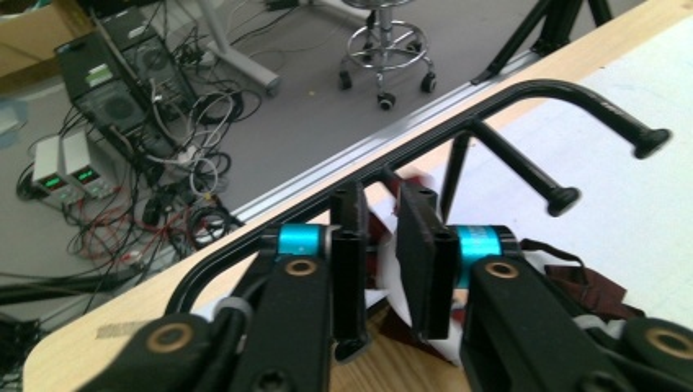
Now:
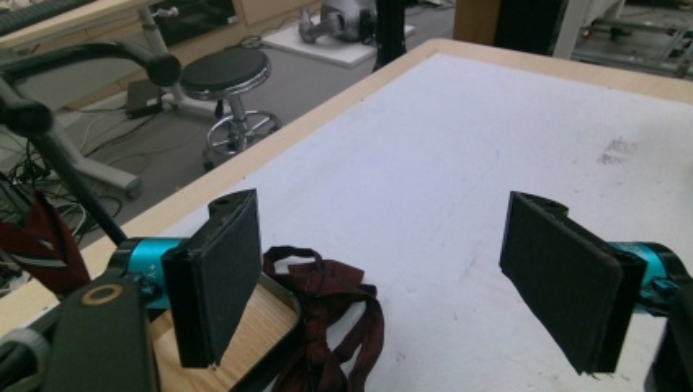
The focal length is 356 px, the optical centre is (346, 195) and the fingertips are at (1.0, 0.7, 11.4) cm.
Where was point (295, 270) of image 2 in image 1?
[551, 271]
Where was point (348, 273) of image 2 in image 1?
[610, 288]
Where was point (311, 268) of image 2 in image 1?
[573, 275]
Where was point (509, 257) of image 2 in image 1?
out of view
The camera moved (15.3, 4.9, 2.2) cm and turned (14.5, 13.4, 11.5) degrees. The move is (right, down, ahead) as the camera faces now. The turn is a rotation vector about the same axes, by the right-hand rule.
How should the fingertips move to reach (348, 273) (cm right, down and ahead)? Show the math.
In image 1: (610, 288)
Lens distortion: small
With the camera's turn undone = (610, 288) rotated by (-14.5, -13.4, -11.5) degrees = (533, 326)
Parallax in x = 533 - 348 = 185 px
Pixels from centre = 533 - 346 = 187 px
Depth = (focal length * move right - pixels from centre * move ahead) / parallax = (356 * 15.3 - 187 * 2.2) / 185 = (5446.8 - 411.4) / 185 = 5035.4 / 185 = 27.2 cm
Right of the camera = (x - centre x) * depth / focal length = (348 - 346) * 27.2 / 356 = 0.2 cm
Down from the camera = (y - centre y) * depth / focal length = (273 - 195) * 27.2 / 356 = 6.0 cm
From the fingertips = (right, down, depth) - fingertips = (0.2, 6.0, 27.2) - (1.0, 0.7, 11.4) = (-0.8, 5.3, 15.8) cm
Between the fingers? no
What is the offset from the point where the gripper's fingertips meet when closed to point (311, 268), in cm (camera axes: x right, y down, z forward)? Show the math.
In image 1: (573, 275)
Lens distortion: small
With the camera's turn undone = (573, 275) rotated by (-14.5, -13.4, -11.5) degrees = (500, 322)
Parallax in x = 500 - 311 = 189 px
Pixels from centre = 500 - 346 = 154 px
Depth = (focal length * move right - pixels from centre * move ahead) / parallax = (356 * 15.3 - 154 * 2.2) / 189 = (5446.8 - 338.8) / 189 = 5108 / 189 = 27.0 cm
Right of the camera = (x - centre x) * depth / focal length = (311 - 346) * 27.0 / 356 = -2.7 cm
Down from the camera = (y - centre y) * depth / focal length = (268 - 195) * 27.0 / 356 = 5.5 cm
From the fingertips = (right, down, depth) - fingertips = (-2.7, 5.5, 27.0) - (1.0, 0.7, 11.4) = (-3.7, 4.8, 15.6) cm
Between the fingers? no
